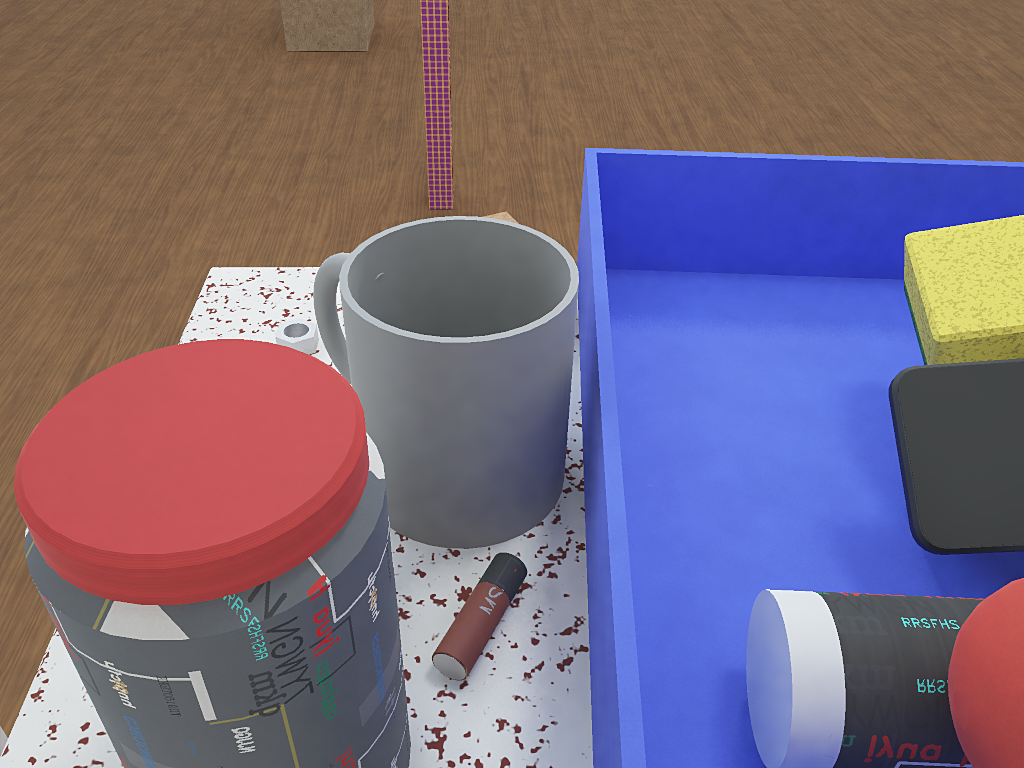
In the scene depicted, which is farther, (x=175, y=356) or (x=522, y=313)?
(x=522, y=313)

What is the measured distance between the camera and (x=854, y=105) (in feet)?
7.812

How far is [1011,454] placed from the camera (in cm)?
32.1

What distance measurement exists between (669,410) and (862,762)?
19.4 cm

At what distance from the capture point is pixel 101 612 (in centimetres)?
18.3

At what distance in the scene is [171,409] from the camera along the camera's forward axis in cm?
20.6

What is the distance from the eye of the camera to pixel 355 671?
21.8 centimetres

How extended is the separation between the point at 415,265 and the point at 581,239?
14.7cm

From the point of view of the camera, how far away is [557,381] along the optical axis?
0.333m

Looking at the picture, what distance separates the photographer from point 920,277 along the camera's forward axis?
377 millimetres

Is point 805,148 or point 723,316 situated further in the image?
point 805,148

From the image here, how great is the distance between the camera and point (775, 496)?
384 millimetres

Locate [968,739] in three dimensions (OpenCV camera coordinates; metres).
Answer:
(0.114, 0.089, 0.224)

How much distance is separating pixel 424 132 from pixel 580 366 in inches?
73.13

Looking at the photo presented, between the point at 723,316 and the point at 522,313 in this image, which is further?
the point at 723,316

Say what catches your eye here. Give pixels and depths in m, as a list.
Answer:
- battery (479, 617): 0.319 m
- jar (221, 560): 0.175 m

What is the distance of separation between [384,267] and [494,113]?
6.685 feet

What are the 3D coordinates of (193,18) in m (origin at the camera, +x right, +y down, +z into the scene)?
(-1.014, -1.163, 2.862)
